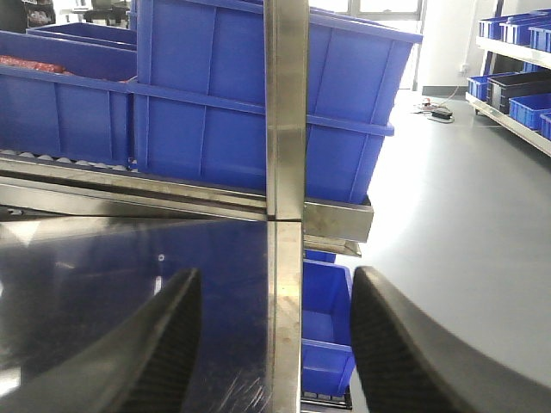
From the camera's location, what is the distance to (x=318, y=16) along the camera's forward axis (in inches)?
25.84

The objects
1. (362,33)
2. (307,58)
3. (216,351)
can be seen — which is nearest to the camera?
(216,351)

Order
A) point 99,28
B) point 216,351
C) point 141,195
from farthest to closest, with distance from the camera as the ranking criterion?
point 99,28 → point 141,195 → point 216,351

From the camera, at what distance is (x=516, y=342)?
5.144 feet

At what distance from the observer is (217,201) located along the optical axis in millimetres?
778

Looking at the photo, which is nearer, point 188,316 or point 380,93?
point 188,316

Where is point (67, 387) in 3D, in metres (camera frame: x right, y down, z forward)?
(-0.031, 0.029, 0.063)

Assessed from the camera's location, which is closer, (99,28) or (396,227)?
(99,28)

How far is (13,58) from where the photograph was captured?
1.055 m

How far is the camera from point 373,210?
2.549 feet

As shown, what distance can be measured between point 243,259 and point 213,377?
211mm

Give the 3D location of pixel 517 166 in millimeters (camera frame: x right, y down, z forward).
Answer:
(1760, -195, 3107)

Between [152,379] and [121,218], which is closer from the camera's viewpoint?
[152,379]

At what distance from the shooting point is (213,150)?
78.6cm

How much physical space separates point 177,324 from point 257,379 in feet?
1.214

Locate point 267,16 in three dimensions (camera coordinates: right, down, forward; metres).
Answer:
(-0.010, -0.250, 0.603)

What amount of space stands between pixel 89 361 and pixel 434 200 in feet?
9.044

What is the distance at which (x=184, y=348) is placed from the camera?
0.102 meters

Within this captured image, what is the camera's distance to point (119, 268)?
1.962 ft

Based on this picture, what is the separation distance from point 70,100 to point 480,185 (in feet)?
8.809

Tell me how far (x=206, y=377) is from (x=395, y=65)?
1.834 ft

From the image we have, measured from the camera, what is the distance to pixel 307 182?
0.801 meters

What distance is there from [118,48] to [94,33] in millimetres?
217
